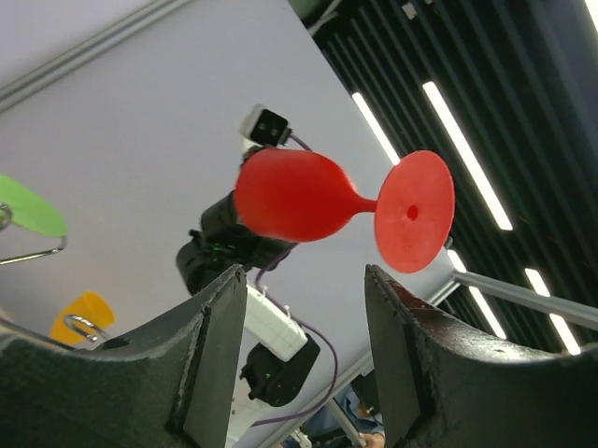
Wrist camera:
[request] How far apart are point (152, 276) and point (525, 189) in real space, point to point?
[reply] Just about 2.449 meters.
[request] How far into the scene is point (525, 189), counting from the camera?
[reply] I'd say 2.431 meters.
[request] which is deeper point (150, 135) or point (571, 26)
[reply] Point (571, 26) is further.
[request] Between point (58, 222) and point (152, 276), which is at greater depth?
[reply] Point (152, 276), by depth.
